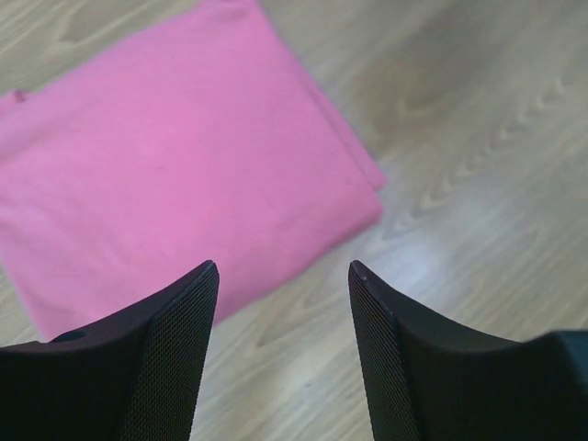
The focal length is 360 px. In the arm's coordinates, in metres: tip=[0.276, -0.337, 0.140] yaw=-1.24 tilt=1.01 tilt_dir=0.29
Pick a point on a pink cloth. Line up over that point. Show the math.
Pink cloth: at (190, 147)
Going straight down, the gripper lands at: (280, 266)
Offset right in the picture ≈ -0.063 m
Offset up in the picture ≈ 0.085 m
Picture right, in the arm's axes = (cos(yaw), sin(yaw)) = (cos(-1.24), sin(-1.24)) = (0.325, -0.946)
Picture up, in the arm's axes = (-sin(yaw), cos(yaw)) = (0.946, 0.325)
Move = offset right × picture right + offset up × picture up = -0.063 × (0.325, -0.946) + 0.085 × (0.946, 0.325) = (0.060, 0.087) m
Goal = tip + move = (0.276, -0.337) + (0.060, 0.087) = (0.336, -0.250) m
Length of the move = √(0.060² + 0.087²) = 0.106 m
Lined up to begin with (within 0.02 m)? 0.106 ≥ 0.02, so no
